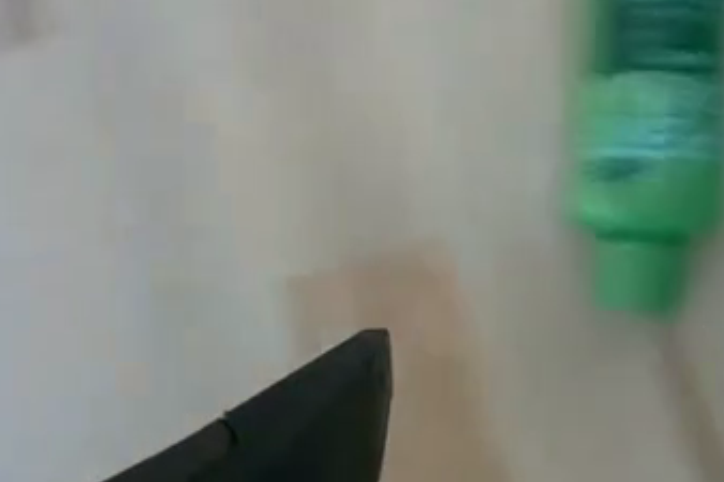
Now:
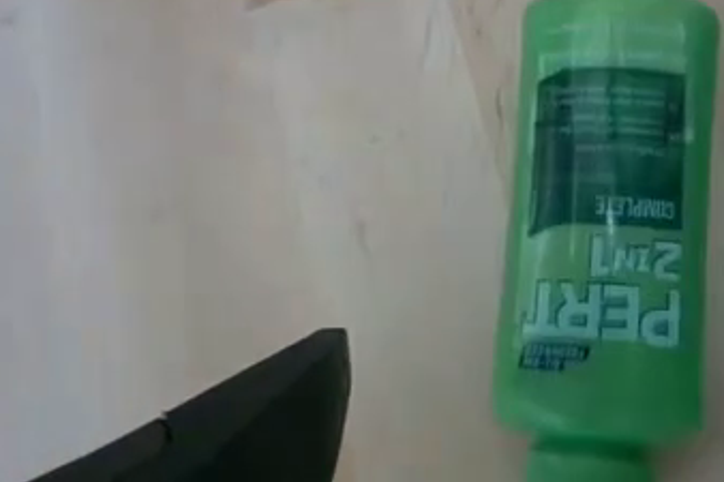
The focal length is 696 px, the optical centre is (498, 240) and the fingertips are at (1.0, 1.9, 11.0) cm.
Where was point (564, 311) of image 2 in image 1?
[623, 135]
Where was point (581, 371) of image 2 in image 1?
[634, 181]
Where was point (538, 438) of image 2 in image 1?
[601, 230]
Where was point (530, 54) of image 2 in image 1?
out of view
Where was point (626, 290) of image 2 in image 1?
[671, 120]
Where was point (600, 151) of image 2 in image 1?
[650, 14]
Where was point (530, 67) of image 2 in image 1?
out of view
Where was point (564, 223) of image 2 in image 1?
[623, 70]
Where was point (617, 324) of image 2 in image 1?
[663, 144]
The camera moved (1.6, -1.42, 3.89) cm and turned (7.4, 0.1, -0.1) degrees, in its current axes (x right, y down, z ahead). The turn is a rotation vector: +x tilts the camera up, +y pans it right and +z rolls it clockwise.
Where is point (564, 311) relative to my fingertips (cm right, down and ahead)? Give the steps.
In image 1: (623, 135)
Lens distortion: small
With the camera's turn undone = (623, 135) rotated by (-7.4, -0.1, 0.1) degrees = (620, 226)
Parallax in y = 226 - 311 = -85 px
Pixels from centre = 226 - 240 = -14 px
Depth = (focal length * move down - pixels from centre * move ahead) / parallax = (696 * (-1.42) - (-14) * 3.89) / (-85) = (-988.32 - (-54.46)) / (-85) = -933.86 / (-85) = 11.0 cm
Right of the camera = (x - centre x) * depth / focal length = (564 - 498) * 11.0 / 696 = 1.0 cm
Down from the camera = (y - centre y) * depth / focal length = (311 - 240) * 11.0 / 696 = 1.1 cm
Offset = (right, down, depth) - fingertips = (1.0, 1.1, 11.0) - (1.0, 1.9, 11.0) = (0.0, -0.8, 0.0) cm
If I closed now, would that point be between the fingertips? yes
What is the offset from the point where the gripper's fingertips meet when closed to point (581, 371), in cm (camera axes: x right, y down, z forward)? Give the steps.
In image 1: (634, 181)
Lens distortion: small
With the camera's turn undone = (634, 181) rotated by (-7.4, -0.1, 0.1) degrees = (632, 271)
Parallax in y = 271 - 371 = -100 px
Pixels from centre = 271 - 240 = 31 px
Depth = (focal length * move down - pixels from centre * move ahead) / parallax = (696 * (-1.42) - 31 * 3.89) / (-100) = (-988.32 - 120.59) / (-100) = -1108.91 / (-100) = 11.1 cm
Right of the camera = (x - centre x) * depth / focal length = (581 - 498) * 11.1 / 696 = 1.3 cm
Down from the camera = (y - centre y) * depth / focal length = (371 - 240) * 11.1 / 696 = 2.1 cm
Offset = (right, down, depth) - fingertips = (1.3, 2.1, 11.1) - (1.0, 1.9, 11.0) = (0.3, 0.2, 0.1) cm
If I closed now, would that point be between the fingertips? yes
